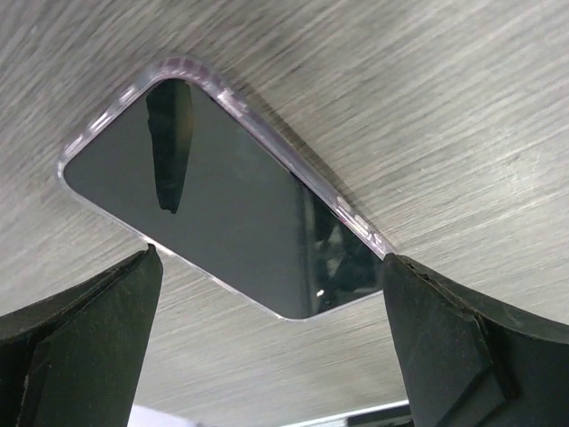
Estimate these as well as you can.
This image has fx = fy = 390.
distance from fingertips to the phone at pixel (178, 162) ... 50 millimeters.
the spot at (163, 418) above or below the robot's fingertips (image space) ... Below.
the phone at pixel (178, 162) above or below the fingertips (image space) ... Above.
